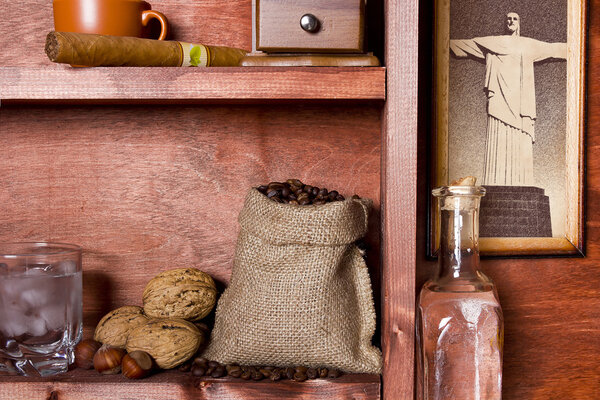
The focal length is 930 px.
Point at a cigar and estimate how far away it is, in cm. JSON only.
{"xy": [135, 51], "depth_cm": 52.9}
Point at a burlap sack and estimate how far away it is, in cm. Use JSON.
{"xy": [298, 289], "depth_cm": 53.7}
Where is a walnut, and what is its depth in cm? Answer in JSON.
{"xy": [166, 341], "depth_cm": 53.9}
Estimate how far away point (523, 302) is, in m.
0.624
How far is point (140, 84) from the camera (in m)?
0.518
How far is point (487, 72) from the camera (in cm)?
61.2
